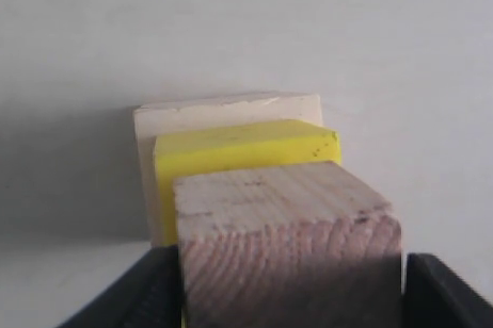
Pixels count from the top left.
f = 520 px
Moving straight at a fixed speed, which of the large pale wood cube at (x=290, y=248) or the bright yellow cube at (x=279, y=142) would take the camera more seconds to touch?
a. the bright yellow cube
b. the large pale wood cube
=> a
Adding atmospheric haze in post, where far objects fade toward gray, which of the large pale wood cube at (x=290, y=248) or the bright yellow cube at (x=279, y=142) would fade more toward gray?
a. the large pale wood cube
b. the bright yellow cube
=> b
